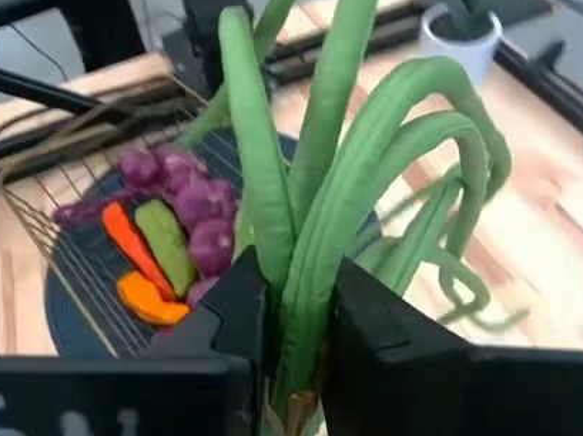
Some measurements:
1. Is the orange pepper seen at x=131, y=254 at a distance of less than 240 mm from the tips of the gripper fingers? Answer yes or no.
no
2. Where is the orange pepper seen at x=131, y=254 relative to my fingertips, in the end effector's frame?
126 mm to the left, then 194 mm down, then 349 mm forward
